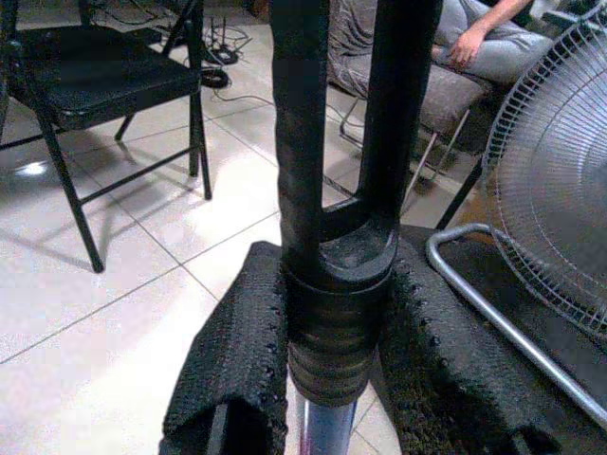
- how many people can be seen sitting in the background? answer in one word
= one
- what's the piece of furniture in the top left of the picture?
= a black folding chair
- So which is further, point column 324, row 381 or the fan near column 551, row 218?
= fan near column 551, row 218
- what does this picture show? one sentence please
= a gripper with black textured fingers is holding a black ribbed handle on a pole above a pale tiled floor, with chairs, a fan and a seated person around it.
